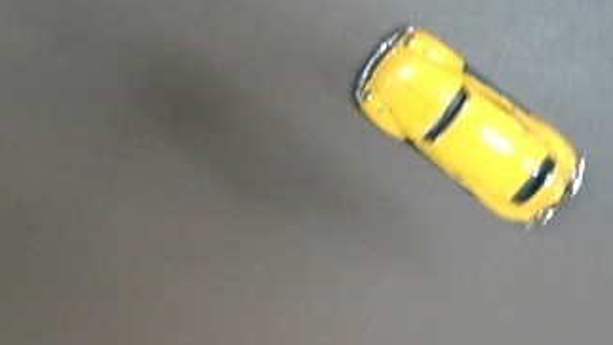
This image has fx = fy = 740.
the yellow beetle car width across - 4 centimetres
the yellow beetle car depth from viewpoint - 31 centimetres
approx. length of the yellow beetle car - 11 centimetres
